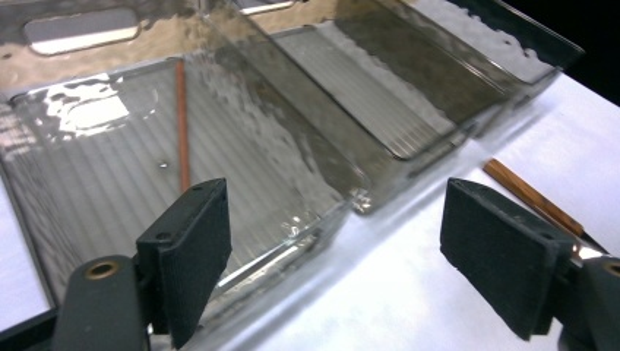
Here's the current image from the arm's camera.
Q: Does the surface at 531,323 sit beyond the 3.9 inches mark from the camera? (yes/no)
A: No
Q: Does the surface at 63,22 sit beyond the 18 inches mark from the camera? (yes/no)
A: No
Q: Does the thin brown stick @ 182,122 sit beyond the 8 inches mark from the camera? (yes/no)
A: Yes
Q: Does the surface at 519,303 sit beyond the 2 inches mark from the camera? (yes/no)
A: Yes
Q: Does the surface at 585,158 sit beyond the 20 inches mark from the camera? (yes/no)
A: No
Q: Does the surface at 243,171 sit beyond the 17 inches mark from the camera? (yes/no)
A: No
